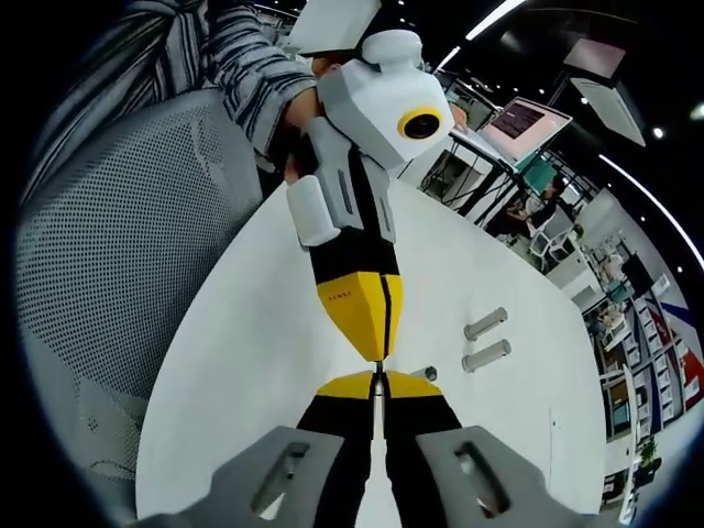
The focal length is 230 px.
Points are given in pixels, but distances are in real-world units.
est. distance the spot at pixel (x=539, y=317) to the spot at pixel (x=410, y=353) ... 42.6 centimetres
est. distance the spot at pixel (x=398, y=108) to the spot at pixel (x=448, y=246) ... 34.1 centimetres
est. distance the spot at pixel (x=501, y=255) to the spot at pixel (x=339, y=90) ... 55.5 centimetres
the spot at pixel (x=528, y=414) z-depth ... 25.2 centimetres
